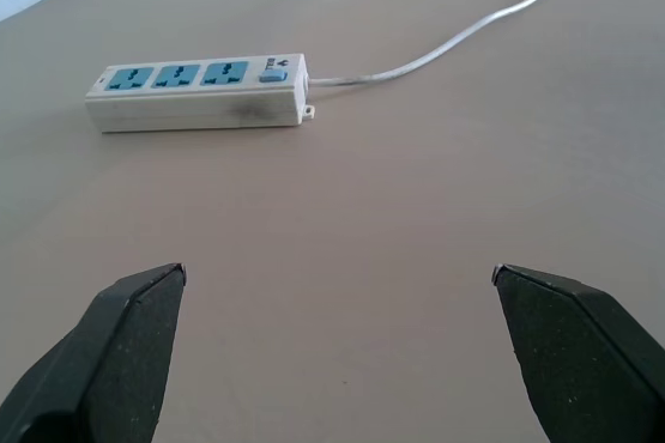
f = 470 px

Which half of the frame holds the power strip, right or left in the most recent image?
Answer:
left
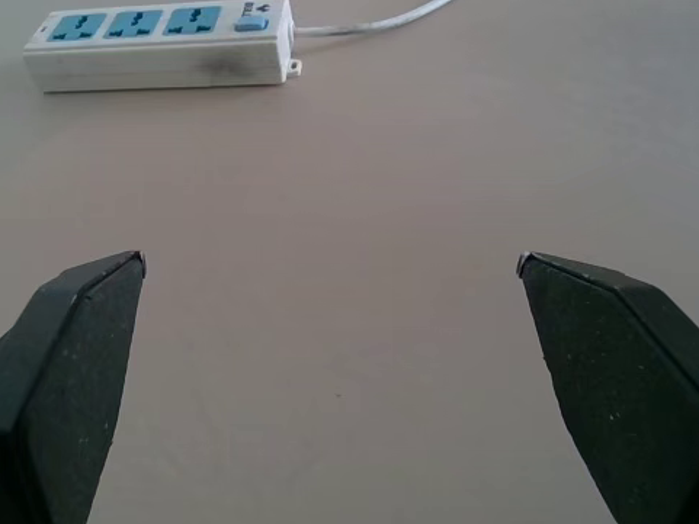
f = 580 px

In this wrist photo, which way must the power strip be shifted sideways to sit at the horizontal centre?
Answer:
right
